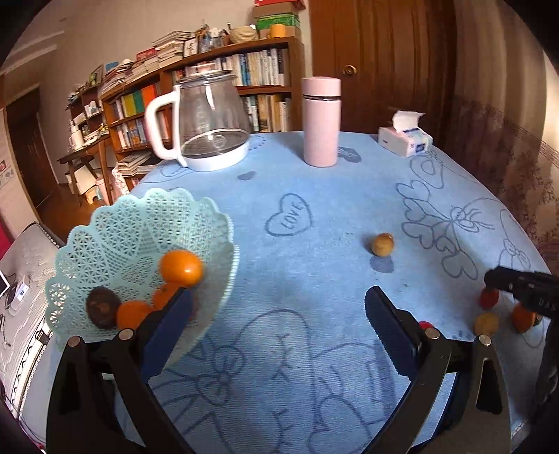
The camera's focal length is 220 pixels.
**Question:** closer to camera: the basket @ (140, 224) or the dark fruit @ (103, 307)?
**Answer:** dark fruit

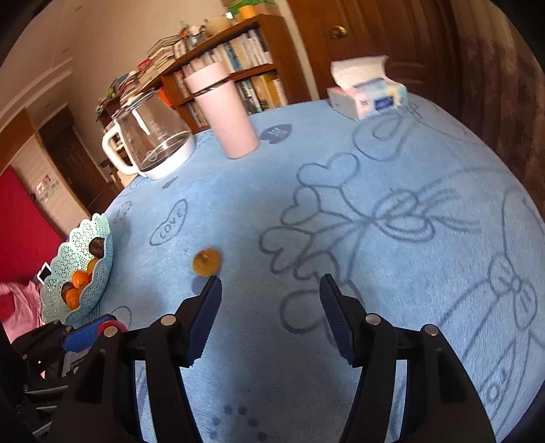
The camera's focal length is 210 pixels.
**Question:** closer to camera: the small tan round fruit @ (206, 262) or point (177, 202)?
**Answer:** small tan round fruit @ (206, 262)

